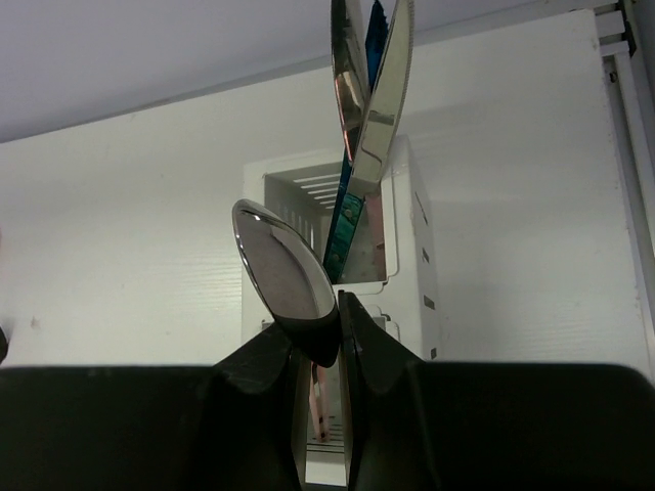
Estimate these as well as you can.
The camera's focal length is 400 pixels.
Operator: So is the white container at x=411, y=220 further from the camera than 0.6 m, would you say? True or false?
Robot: False
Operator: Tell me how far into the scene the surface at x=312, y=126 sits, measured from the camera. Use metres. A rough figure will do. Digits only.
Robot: 0.41
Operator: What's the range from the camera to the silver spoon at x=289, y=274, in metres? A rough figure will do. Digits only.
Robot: 0.11
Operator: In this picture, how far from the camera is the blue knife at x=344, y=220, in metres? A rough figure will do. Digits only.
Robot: 0.26
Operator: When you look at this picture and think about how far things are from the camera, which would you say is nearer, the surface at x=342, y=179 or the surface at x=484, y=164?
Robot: surface at x=342, y=179
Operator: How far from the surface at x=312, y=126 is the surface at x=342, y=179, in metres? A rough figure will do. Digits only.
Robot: 0.18
